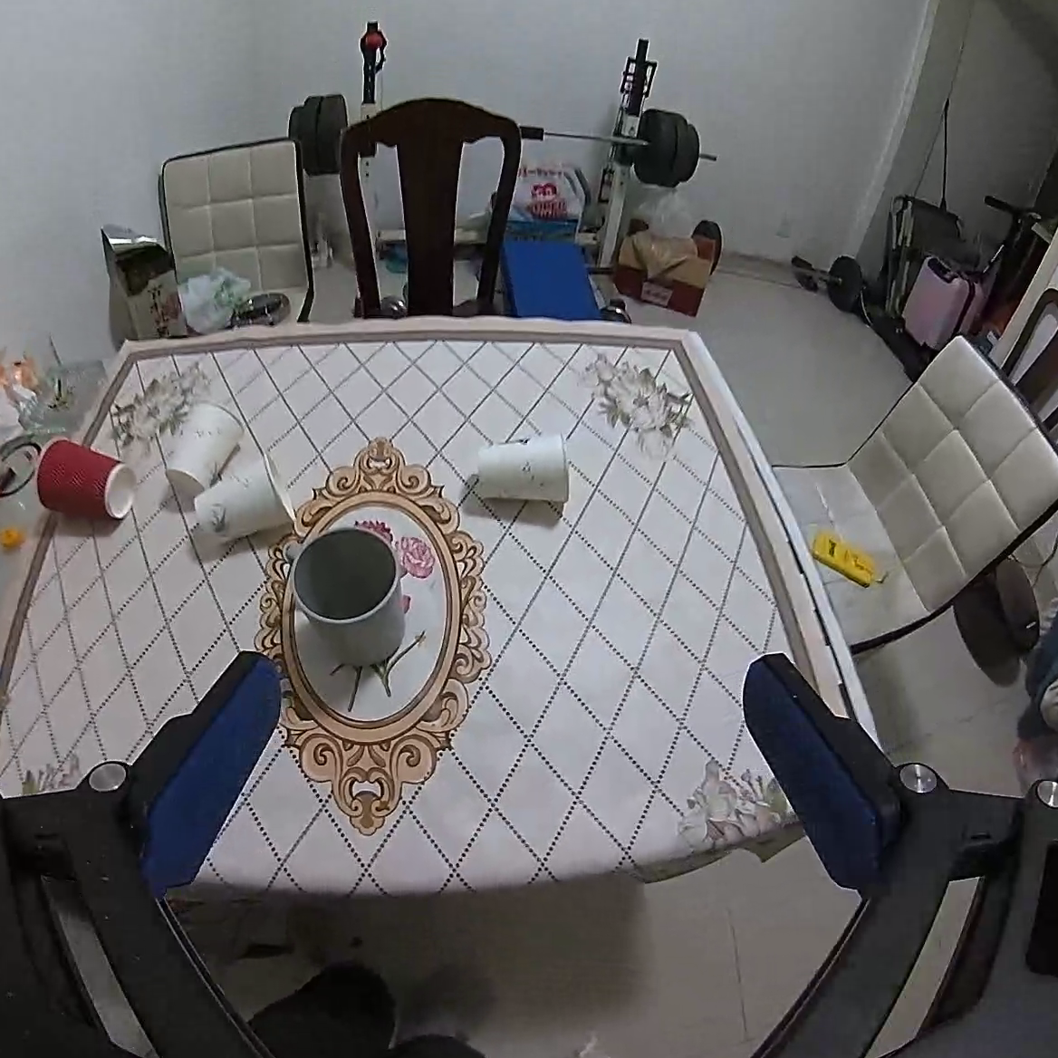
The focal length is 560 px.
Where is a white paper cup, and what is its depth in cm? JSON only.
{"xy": [532, 468], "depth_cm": 54.2}
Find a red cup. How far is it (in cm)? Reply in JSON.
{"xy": [79, 481], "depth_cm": 47.2}
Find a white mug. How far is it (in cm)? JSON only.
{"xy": [345, 575], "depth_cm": 43.8}
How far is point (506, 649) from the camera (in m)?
0.48
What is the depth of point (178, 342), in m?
0.72
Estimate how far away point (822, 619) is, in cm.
52.3
